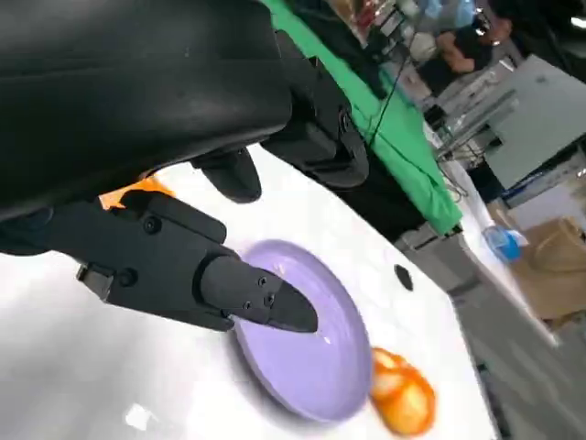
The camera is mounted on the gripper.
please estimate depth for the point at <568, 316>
about 109.1 cm

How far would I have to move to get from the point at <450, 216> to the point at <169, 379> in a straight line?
about 79.0 cm

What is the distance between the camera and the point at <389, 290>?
about 61.5 cm

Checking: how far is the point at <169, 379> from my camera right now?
about 26.4 cm

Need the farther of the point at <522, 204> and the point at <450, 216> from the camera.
the point at <522, 204>

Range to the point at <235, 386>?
about 29.9 cm

